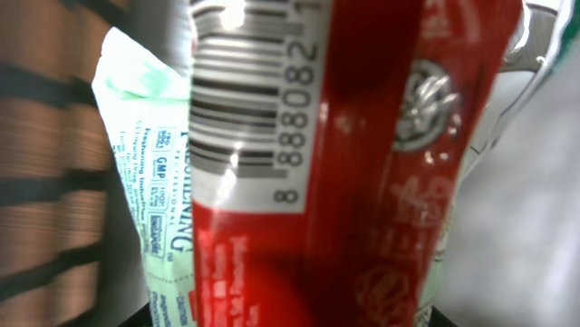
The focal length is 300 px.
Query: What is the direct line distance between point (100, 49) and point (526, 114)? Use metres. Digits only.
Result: 0.191
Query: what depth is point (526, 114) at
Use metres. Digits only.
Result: 0.135
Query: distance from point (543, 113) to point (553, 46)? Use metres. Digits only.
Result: 0.029
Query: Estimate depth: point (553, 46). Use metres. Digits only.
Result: 0.128
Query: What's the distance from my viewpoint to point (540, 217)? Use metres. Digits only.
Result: 0.138
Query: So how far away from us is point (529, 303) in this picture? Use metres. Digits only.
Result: 0.142
